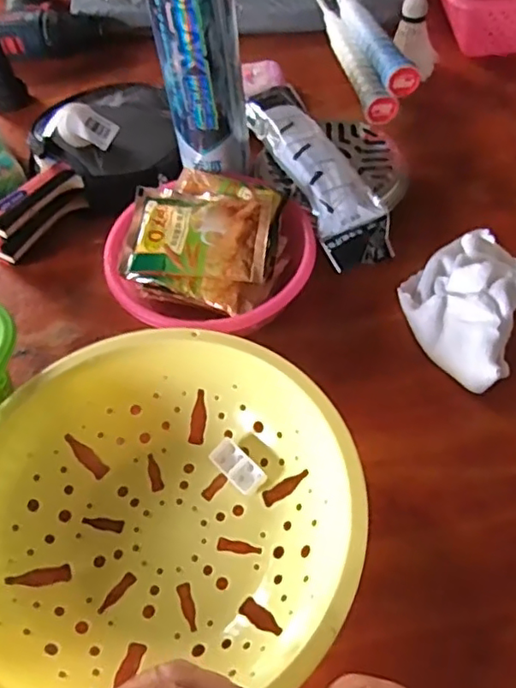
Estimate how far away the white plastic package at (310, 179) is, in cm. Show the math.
Opposite edges: (250, 96), (380, 261)
Physical size ≈ 19.0 cm
Size in pixels = √((380 - 250)² + (261 - 96)²) = 210 px
Focal length ≈ 600 px
Depth = focal length · physical size / size in pixels = 600 · 19.0 / 210 = 54.3 cm
